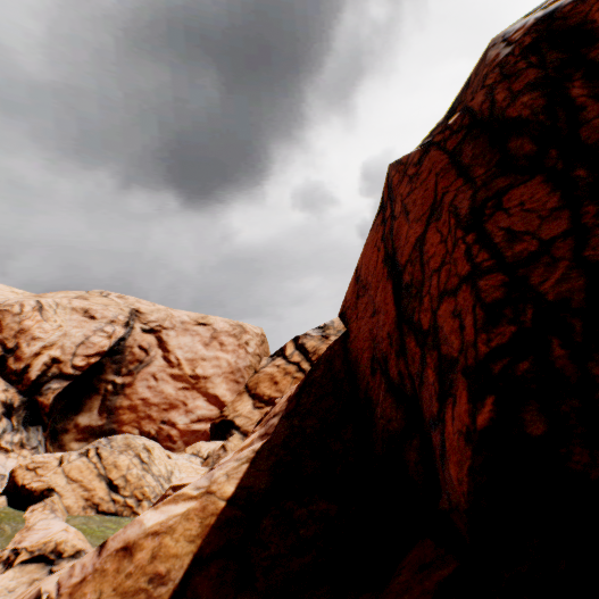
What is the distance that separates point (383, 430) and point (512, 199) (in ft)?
21.2

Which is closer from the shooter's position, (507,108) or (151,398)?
(507,108)

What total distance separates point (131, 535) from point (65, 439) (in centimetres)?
2969

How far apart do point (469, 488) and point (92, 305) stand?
1560 inches

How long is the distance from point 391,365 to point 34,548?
56.5ft

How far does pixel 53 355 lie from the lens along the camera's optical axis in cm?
3262

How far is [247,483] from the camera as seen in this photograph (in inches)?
388

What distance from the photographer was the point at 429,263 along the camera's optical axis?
7844mm

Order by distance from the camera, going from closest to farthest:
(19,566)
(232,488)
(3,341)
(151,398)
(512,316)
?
(512,316)
(232,488)
(19,566)
(3,341)
(151,398)

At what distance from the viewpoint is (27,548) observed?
15559 millimetres

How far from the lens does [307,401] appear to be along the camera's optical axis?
11.9 meters

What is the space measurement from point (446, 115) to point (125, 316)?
35.7 meters

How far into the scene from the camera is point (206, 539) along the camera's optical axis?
8.70 m

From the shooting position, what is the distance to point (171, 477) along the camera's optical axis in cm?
2550

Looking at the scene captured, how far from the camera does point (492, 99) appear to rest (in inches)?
317

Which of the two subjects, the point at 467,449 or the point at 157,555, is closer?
the point at 467,449

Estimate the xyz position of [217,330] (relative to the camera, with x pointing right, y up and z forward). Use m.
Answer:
(-9.38, -3.72, 42.92)

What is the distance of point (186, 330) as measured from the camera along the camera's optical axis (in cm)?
4121

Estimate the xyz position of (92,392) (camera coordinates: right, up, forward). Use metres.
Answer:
(-19.31, -8.89, 35.02)

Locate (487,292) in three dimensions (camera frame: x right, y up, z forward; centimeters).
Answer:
(295, 10, 554)

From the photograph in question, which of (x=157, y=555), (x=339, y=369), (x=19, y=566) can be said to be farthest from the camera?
(x=19, y=566)

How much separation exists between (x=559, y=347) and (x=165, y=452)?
28.7 metres

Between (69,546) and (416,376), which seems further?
(69,546)
